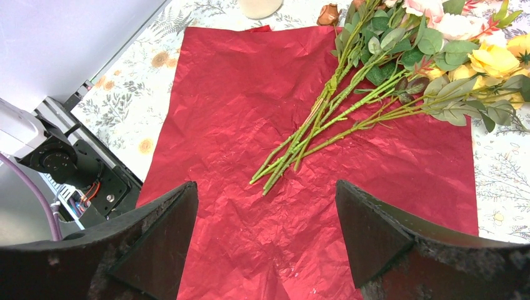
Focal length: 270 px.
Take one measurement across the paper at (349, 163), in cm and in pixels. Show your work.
Real span ≈ 53.0 cm
Opposite edges: (152, 163), (472, 163)
Span in pixels = 472 − 152 = 320 px
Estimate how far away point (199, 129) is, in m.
0.518
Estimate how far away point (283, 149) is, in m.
0.461
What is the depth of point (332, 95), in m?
0.463
